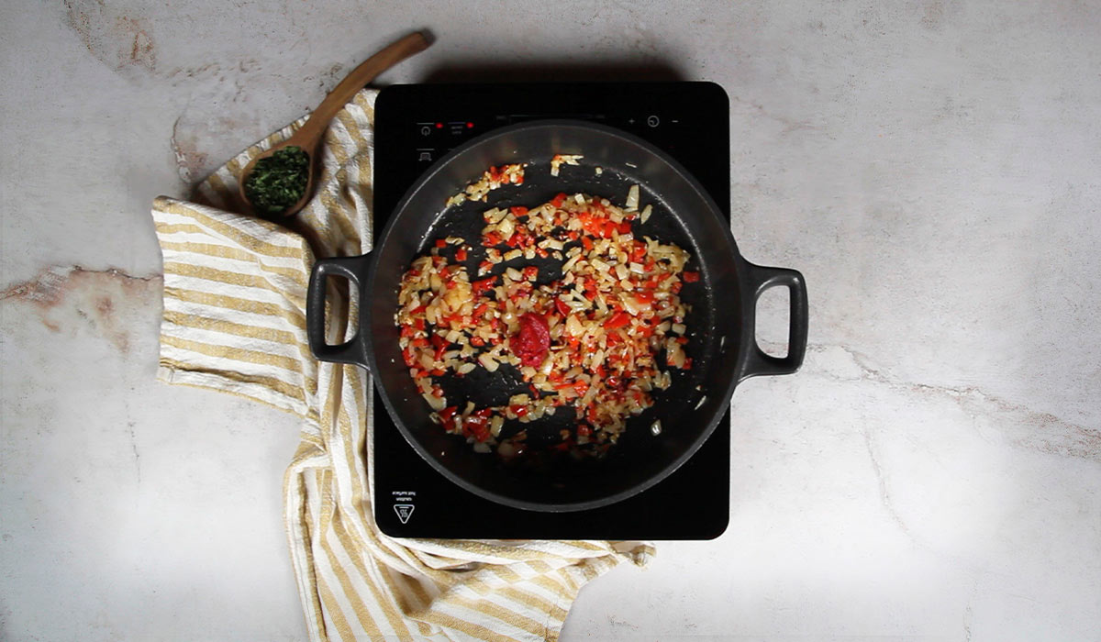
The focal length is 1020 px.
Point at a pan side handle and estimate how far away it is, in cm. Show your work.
Pixel: (795, 321)
Opposite edges: (774, 373), (778, 268)
Apparent size = √((778 - 774)² + (373 - 268)²) = 105 px
Real size ≈ 7.6 cm
Depth = focal length × real size / apparent size = 1020 × 7.6 / 105 = 73.8 cm
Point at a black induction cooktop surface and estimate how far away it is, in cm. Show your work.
Pixel: (400, 169)
Opposite edges: (545, 536), (549, 86)
Apparent size = √((549 - 545)² + (536 - 86)²) = 450 px
Real size ≈ 36.1 cm
Depth = focal length × real size / apparent size = 1020 × 36.1 / 450 = 81.8 cm
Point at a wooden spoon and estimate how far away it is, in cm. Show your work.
Pixel: (330, 109)
Opposite edges: (249, 206), (418, 32)
Apparent size = √((418 - 249)² + (206 - 32)²) = 243 px
Real size ≈ 20.3 cm
Depth = focal length × real size / apparent size = 1020 × 20.3 / 243 = 85.2 cm
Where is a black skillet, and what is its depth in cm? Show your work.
Pixel: (668, 223)
Opposite edges: (307, 297), (805, 328)
Apparent size = √((805 - 307)² + (328 - 297)²) = 499 px
Real size ≈ 39.6 cm
Depth = focal length × real size / apparent size = 1020 × 39.6 / 499 = 80.9 cm
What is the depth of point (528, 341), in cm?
80.4
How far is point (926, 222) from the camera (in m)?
0.873
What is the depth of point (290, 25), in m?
0.880
